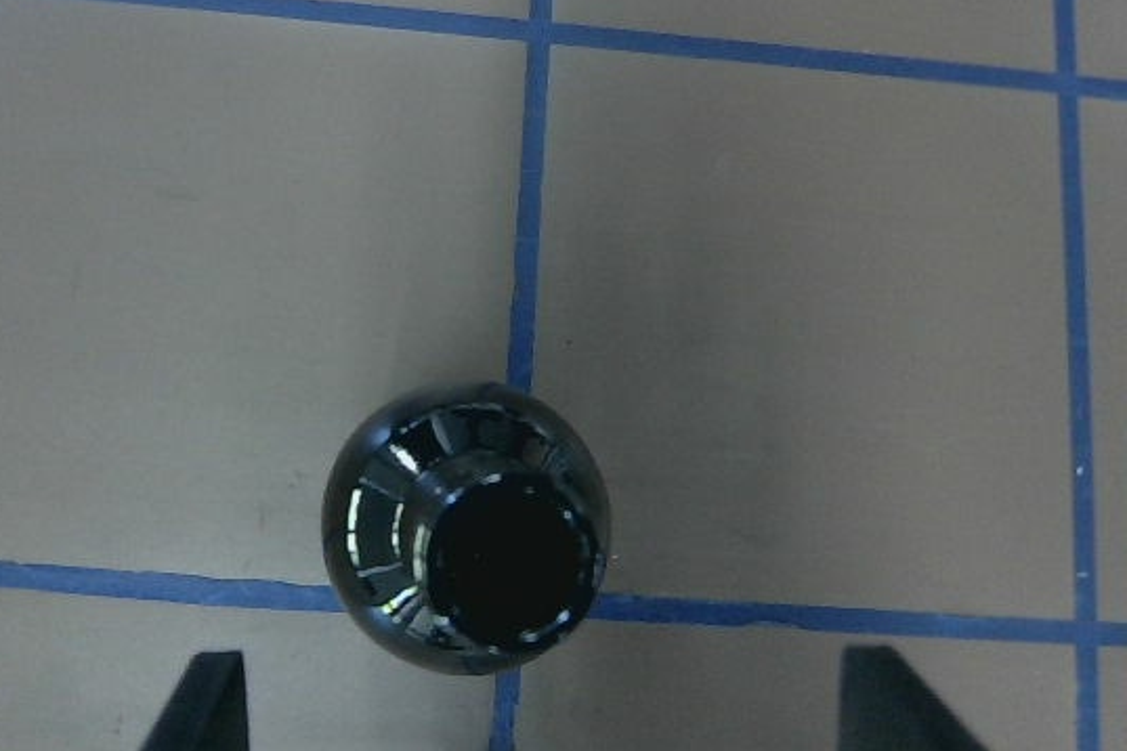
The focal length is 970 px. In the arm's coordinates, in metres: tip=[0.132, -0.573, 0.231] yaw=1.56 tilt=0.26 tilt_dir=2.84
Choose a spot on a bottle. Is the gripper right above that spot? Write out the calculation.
Bottle: at (466, 506)
Going straight down, the gripper lands at: (449, 551)
Offset right in the image ≈ -0.013 m
Offset up in the image ≈ 0.028 m
Image right, in the arm's axes = (cos(yaw), sin(yaw)) = (cos(1.56), sin(1.56)) = (0.011, 1.000)
Image up, in the arm's axes = (-sin(yaw), cos(yaw)) = (-1.000, 0.011)
Move = offset right × image right + offset up × image up = -0.013 × (0.011, 1.000) + 0.028 × (-1.000, 0.011) = (-0.028, -0.013) m
New position = tip + move = (0.132, -0.573) + (-0.028, -0.013) = (0.104, -0.586) m
Distance to move = √((-0.028)² + (-0.013)²) = 0.031 m
Lined up (within 0.02 m)? 0.031 ≥ 0.02, so no
